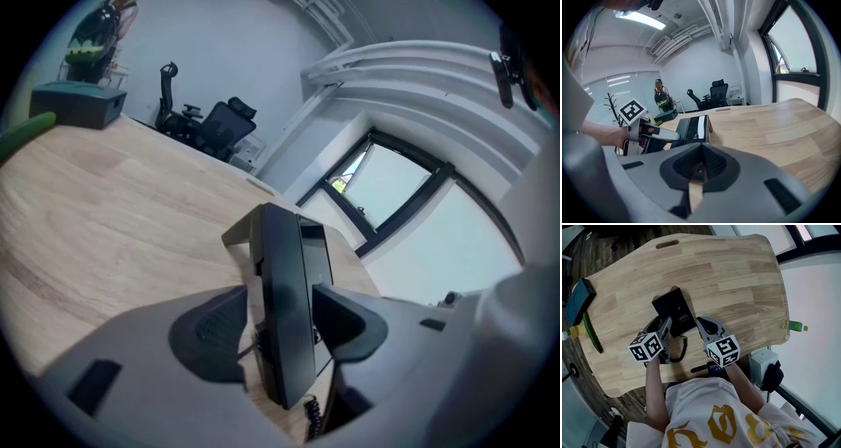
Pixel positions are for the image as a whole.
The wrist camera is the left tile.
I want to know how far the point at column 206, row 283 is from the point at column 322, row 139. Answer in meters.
1.602 meters
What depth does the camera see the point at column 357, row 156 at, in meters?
1.285 meters
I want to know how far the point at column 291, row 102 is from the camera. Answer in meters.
1.596 meters
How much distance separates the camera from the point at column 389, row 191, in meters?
1.036 meters
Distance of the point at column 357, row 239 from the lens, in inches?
40.3 inches
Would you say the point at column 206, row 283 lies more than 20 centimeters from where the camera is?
no
